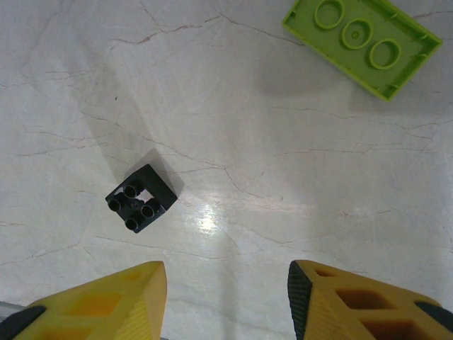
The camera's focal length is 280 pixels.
If we want the green brick at (x=362, y=42) and the black brick at (x=140, y=199) less likely to touch, which way should the black brick at (x=140, y=199) be nudged sideways in the picture, left or right?
Answer: Left.
In a coordinate system for this image where y increases upward, would the black brick at (x=140, y=199) get a higher y value than the green brick at (x=362, y=42)?
Answer: No.
If an object at the centre and the black brick at (x=140, y=199) were listed from right to left, would the black brick at (x=140, y=199) be listed before or after the centre object?
Answer: After.
After giving the photo a quarter turn to the right, is the gripper above or below the green brick at (x=362, y=42)?
Answer: Above.
